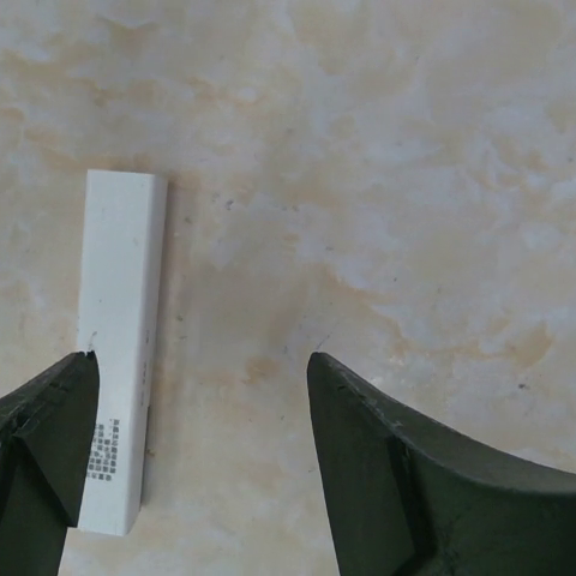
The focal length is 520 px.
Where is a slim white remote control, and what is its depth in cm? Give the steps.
Location: (125, 265)
Opposite edges: (101, 533), (127, 173)
Apparent size = sqrt((127 - 101)**2 + (533 - 173)**2) = 361 px
Physical size ~ 15.0 cm
Depth = focal length * physical size / apparent size = 520 * 15.0 / 361 = 21.6 cm
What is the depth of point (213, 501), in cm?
23.8
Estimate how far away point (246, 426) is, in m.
0.232
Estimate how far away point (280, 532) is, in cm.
23.5
